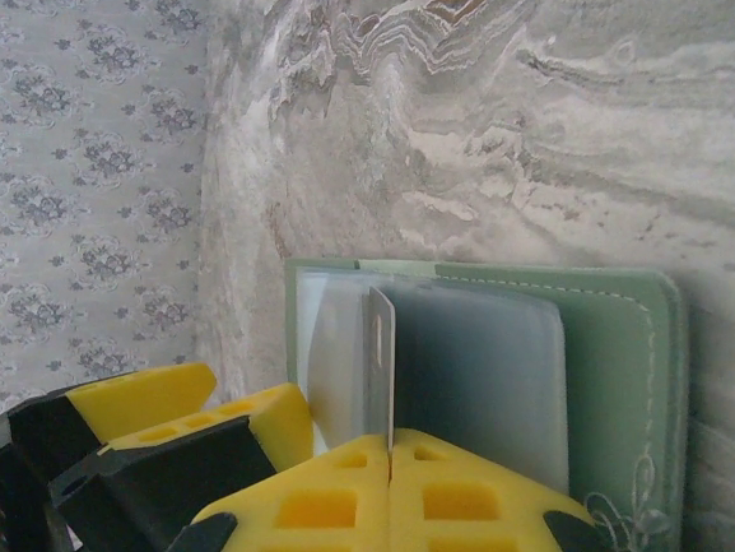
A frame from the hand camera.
> camera to pixel (138, 242) distance pls
[A] 0.57 m [B] 0.27 m
A
> Compute the depth of pixel (223, 129) in camera coordinates.
[A] 0.20 m [B] 0.89 m [C] 1.87 m [D] 0.43 m
D
> Is pixel (691, 335) farther from the camera than pixel (519, 168)?
[A] Yes [B] No
B
> camera distance: pixel (513, 140) less than pixel (399, 245)?
[A] Yes [B] No
A
> At what distance from the camera does pixel (223, 154) appear?
[A] 0.27 m [B] 0.18 m [C] 0.42 m [D] 0.12 m
C
> Distance from pixel (519, 168) to pixel (223, 129)?
[A] 0.27 m [B] 0.38 m
B
